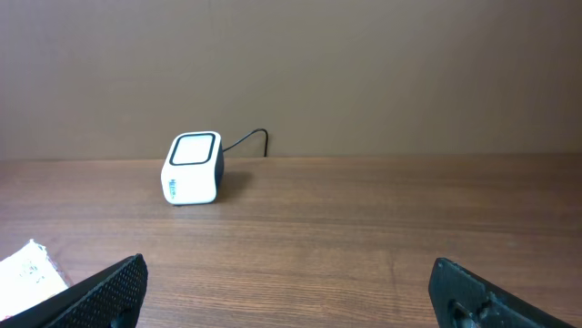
Checking the point at column 548, row 52 against the point at column 160, row 240, the one with less depth is the point at column 160, row 240.
The distance between the lens and the point at column 257, row 39 is 54.1cm.
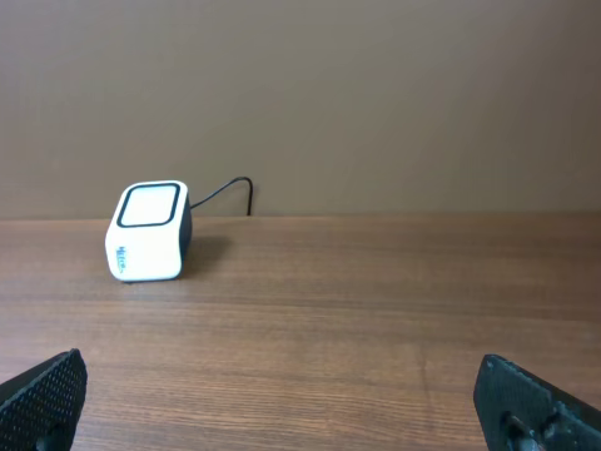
Checking the point at column 0, row 422 against the point at column 460, row 154, the one with less depth is the point at column 0, row 422.
The distance between the lens and the point at column 272, row 285 is 46.5cm.
